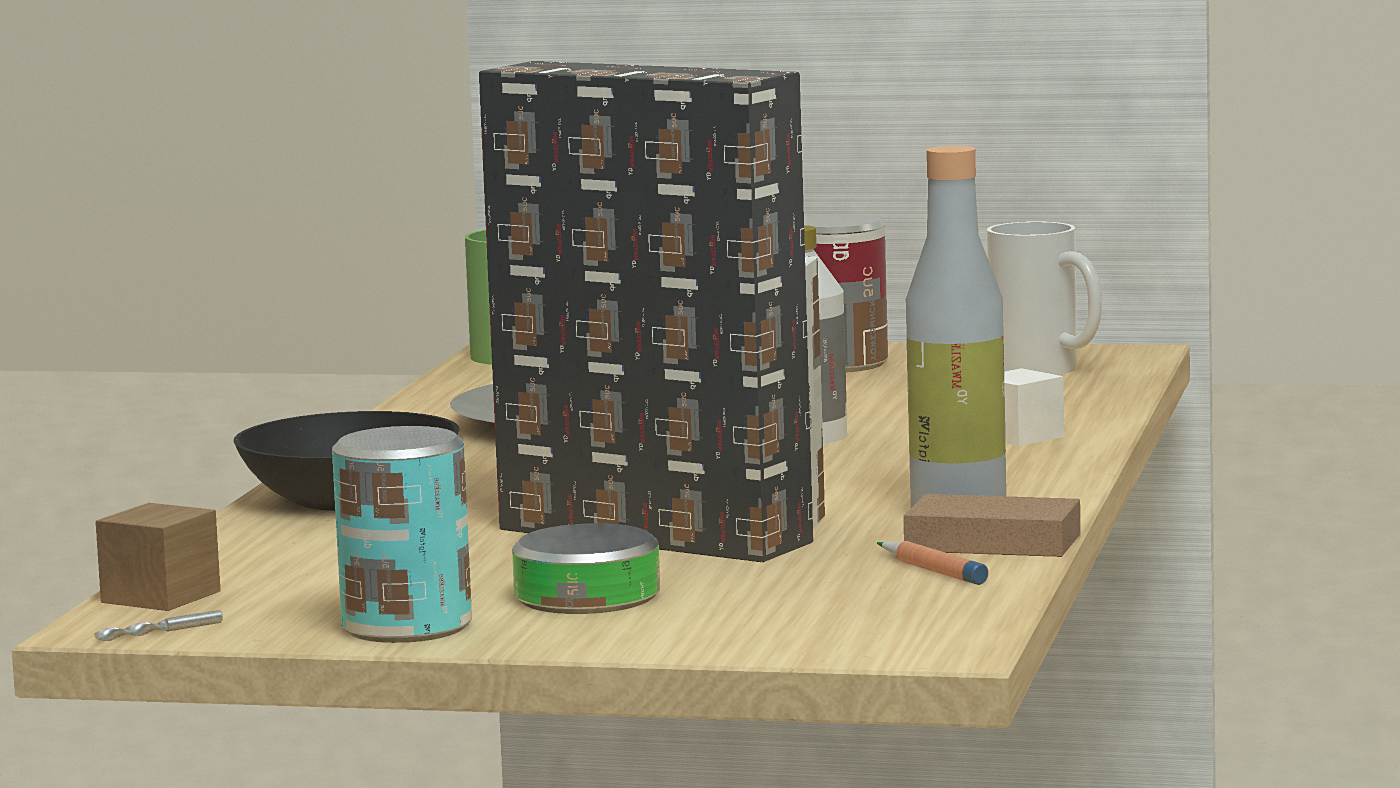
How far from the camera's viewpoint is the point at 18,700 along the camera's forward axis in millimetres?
5225

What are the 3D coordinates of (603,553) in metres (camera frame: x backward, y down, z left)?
(-2.211, 0.091, 0.055)

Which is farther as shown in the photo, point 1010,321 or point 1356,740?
point 1356,740

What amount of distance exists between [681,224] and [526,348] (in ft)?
0.48

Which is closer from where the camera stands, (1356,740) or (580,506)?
(580,506)

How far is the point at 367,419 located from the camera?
2589 mm

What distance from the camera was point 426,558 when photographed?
2.16m

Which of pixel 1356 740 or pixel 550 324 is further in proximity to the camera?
pixel 1356 740

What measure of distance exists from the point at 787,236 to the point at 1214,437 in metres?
4.38

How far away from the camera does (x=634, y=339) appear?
234.4cm

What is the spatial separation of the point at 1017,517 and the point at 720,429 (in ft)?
0.61

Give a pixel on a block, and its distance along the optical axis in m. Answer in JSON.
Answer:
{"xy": [1033, 406], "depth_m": 2.623}

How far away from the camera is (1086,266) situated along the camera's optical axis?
2823 millimetres

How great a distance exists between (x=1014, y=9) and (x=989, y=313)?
0.66m

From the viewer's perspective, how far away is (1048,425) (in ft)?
8.64

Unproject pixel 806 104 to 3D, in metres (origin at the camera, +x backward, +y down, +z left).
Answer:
(-3.040, -0.227, -0.084)

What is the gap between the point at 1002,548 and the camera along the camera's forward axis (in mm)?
2319

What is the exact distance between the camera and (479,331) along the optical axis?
2.98m
